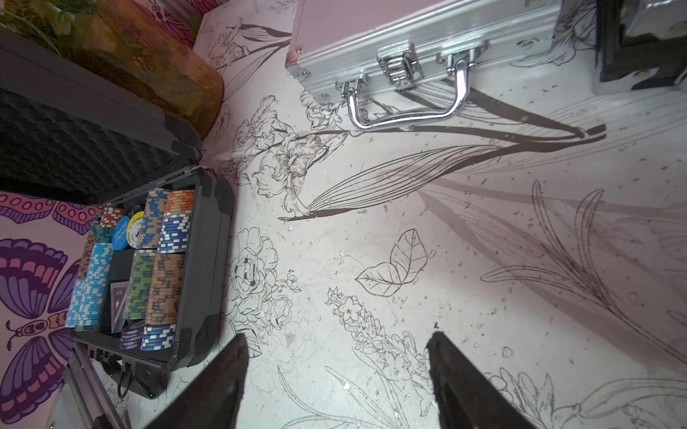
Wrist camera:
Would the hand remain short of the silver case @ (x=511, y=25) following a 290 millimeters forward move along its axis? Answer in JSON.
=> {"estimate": false}
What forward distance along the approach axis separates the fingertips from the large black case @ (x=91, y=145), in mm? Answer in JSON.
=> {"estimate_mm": 229}
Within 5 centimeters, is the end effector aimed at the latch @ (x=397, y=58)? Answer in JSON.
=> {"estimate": false}
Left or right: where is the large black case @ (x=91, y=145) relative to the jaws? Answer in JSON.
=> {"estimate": "left"}
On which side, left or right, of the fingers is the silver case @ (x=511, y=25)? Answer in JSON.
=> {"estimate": "right"}
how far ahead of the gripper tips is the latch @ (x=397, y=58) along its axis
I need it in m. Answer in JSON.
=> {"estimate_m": 0.165}
